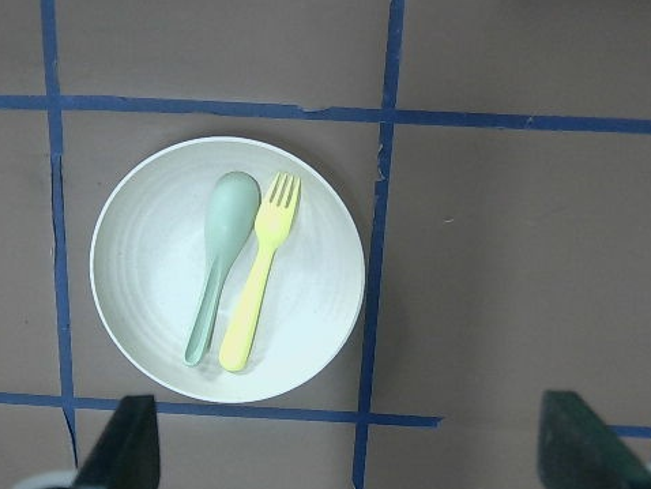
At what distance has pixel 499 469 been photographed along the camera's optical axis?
519 mm

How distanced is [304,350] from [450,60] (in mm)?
234

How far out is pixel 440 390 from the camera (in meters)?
0.503

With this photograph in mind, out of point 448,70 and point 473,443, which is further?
point 473,443

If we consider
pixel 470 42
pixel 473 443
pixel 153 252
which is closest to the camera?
pixel 470 42

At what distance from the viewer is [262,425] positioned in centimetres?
51.2

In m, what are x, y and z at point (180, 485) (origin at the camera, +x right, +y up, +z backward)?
(-0.121, -0.201, -0.524)

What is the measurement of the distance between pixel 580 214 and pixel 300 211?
203 mm

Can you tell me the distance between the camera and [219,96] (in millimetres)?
450

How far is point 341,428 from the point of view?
0.512 meters

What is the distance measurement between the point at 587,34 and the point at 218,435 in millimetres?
405

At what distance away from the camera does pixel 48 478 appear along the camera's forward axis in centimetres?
52.2

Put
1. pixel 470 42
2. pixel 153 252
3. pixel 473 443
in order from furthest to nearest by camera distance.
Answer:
pixel 473 443
pixel 153 252
pixel 470 42

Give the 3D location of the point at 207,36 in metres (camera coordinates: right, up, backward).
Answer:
(-0.081, 0.144, -0.439)

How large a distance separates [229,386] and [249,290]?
78 mm

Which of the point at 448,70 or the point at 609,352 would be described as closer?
the point at 448,70

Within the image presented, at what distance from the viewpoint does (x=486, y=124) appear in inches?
17.86

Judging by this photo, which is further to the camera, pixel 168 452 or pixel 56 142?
pixel 168 452

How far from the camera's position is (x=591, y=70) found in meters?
0.445

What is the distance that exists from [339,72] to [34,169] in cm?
23.3

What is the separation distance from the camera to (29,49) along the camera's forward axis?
0.439 m

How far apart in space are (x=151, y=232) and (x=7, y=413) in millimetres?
201

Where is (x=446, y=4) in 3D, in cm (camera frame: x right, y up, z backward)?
(8.1, 16.1, -43.4)
